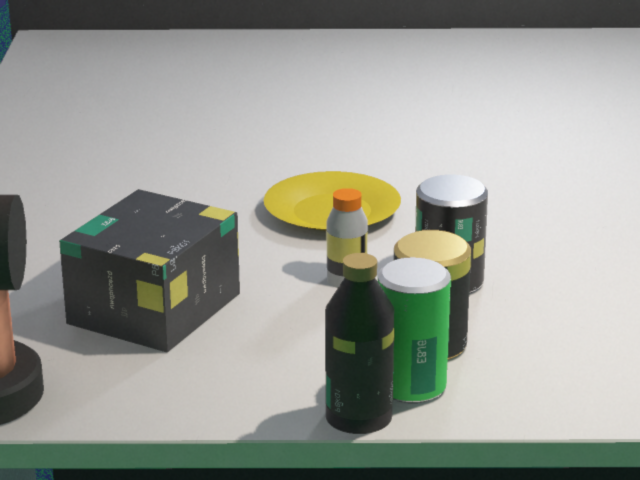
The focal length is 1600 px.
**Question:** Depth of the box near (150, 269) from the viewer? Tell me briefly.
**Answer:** I'd estimate 1.53 m.

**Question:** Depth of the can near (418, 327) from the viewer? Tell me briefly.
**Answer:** I'd estimate 1.44 m.

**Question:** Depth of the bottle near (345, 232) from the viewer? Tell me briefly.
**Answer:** I'd estimate 1.65 m.

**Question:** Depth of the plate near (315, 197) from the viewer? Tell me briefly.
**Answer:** I'd estimate 1.88 m.

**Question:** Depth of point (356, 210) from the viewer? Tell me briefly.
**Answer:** I'd estimate 1.65 m.

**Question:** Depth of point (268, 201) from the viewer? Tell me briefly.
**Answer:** I'd estimate 1.84 m.

